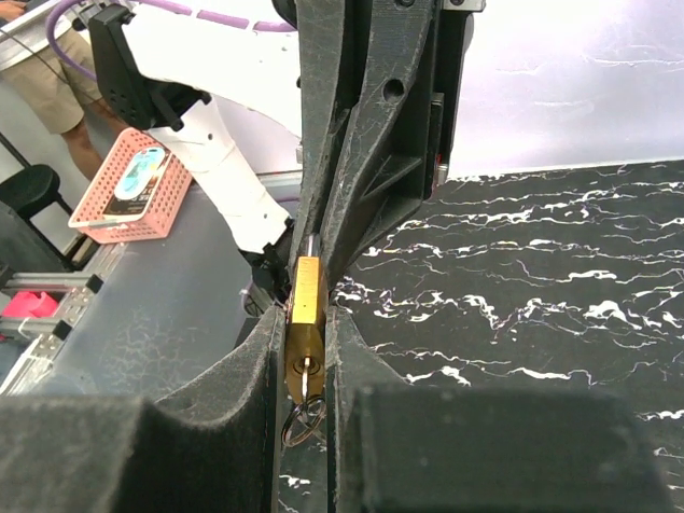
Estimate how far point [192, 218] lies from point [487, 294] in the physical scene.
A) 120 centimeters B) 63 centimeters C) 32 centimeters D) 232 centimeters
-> B
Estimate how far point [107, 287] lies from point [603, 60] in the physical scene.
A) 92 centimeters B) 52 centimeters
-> A
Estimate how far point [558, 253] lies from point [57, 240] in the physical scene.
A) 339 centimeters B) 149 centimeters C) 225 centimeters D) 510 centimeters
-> C
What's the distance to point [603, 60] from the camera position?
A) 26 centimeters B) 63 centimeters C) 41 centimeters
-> B
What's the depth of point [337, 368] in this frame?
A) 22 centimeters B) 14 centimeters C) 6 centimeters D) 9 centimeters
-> D
